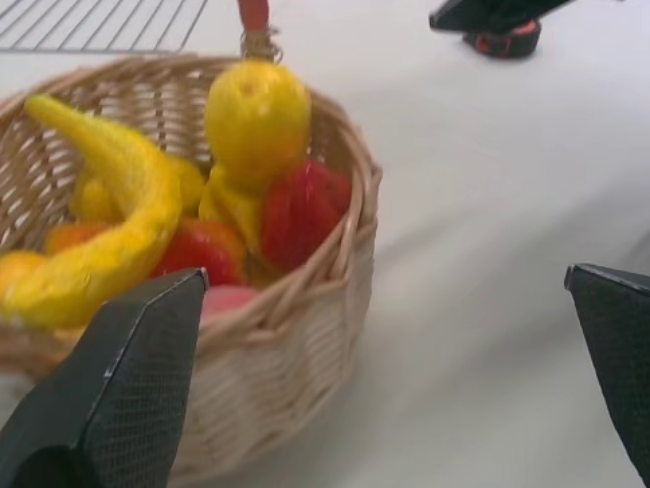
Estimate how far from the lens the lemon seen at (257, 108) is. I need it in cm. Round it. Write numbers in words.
Twenty-four centimetres.
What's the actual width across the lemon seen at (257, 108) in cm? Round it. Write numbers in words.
Five centimetres.
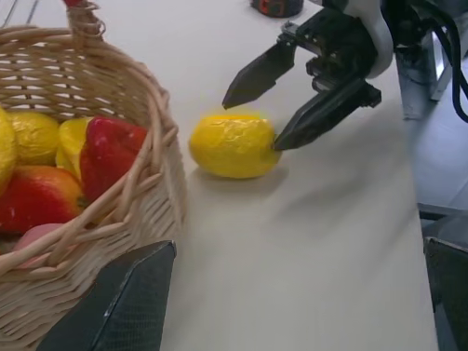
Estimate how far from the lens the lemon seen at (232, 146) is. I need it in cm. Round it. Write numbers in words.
Twenty-seven centimetres.
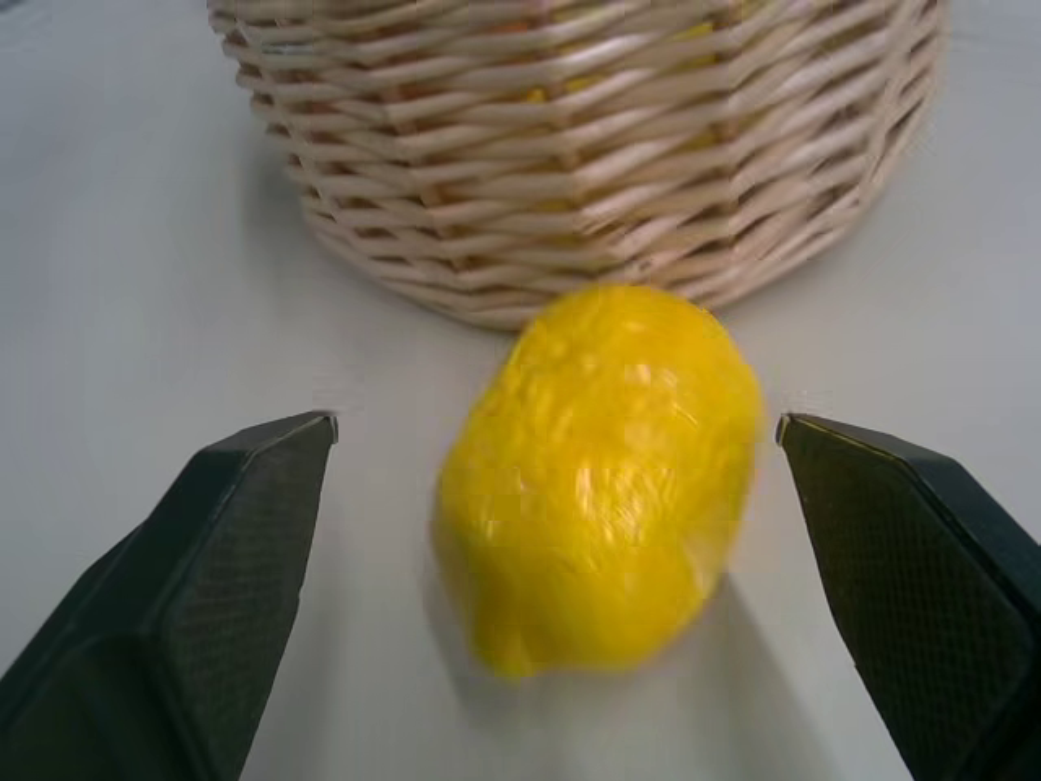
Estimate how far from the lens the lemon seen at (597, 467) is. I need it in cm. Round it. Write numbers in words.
Ten centimetres.
